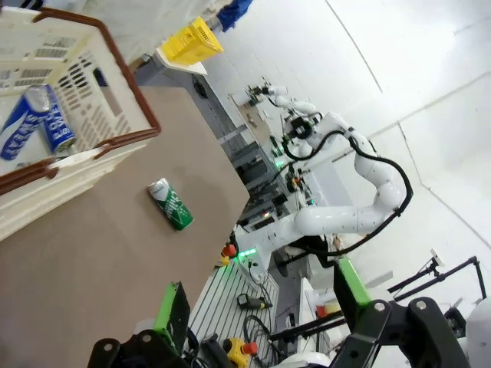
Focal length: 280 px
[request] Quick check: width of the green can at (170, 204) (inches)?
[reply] Approximately 2.1 inches.
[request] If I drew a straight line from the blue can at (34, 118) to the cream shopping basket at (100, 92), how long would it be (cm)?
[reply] Approximately 14.9 centimeters.
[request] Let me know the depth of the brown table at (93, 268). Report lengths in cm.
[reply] Approximately 41.7 centimeters.
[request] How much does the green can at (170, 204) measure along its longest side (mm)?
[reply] Approximately 135 millimeters.
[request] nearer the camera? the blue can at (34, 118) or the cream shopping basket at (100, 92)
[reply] The blue can.
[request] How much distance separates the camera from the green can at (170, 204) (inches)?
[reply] Approximately 25.7 inches.
